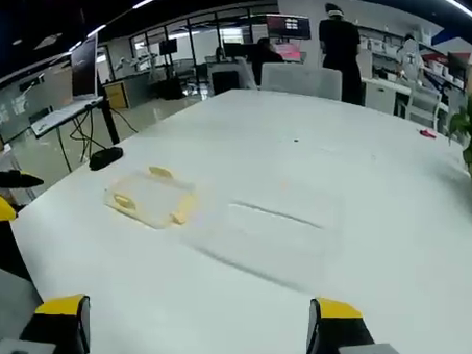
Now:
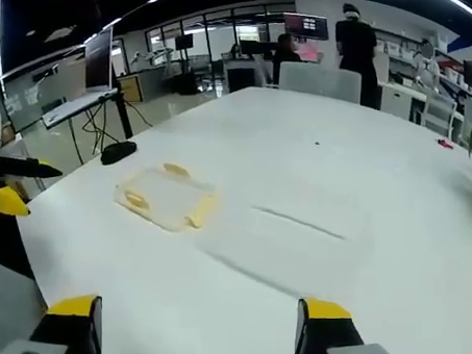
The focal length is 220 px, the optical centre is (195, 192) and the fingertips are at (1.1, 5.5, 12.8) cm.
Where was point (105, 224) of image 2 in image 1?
[95, 225]
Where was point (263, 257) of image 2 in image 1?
[244, 248]
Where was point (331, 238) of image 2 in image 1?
[310, 228]
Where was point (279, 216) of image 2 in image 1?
[260, 210]
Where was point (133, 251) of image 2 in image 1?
[122, 249]
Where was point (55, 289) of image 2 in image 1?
[51, 289]
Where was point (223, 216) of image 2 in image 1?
[205, 212]
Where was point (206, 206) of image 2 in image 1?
[189, 204]
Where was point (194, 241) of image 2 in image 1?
[179, 236]
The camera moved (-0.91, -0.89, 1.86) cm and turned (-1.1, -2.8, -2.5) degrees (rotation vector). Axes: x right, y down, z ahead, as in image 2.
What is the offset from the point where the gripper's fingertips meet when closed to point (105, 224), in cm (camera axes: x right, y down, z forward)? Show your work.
In image 1: (95, 225)
Lens distortion: small
With the camera's turn undone = (95, 225) rotated by (1.1, 2.8, 2.5) degrees = (107, 216)
Shift in y = 216 - 224 = -8 px, too small to triangulate
Depth by eye ~ 34.0 cm
Right of the camera ~ -14.7 cm
Down from the camera ~ 5.3 cm
From the fingertips = (right, down, depth) - fingertips = (-14.7, 5.3, 34.0) - (1.1, 5.5, 12.8) = (-15.8, -0.2, 21.2) cm
Is that point where the fingertips would close? no
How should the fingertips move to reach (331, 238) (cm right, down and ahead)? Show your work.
In image 1: (310, 228)
Lens distortion: too large to triangulate
Depth by eye ~ 24.7 cm
Right of the camera ~ 18.2 cm
Down from the camera ~ 6.2 cm
From the fingertips = (right, down, depth) - fingertips = (18.2, 6.2, 24.7) - (1.1, 5.5, 12.8) = (17.1, 0.7, 11.9) cm
Is that point where the fingertips would close? no
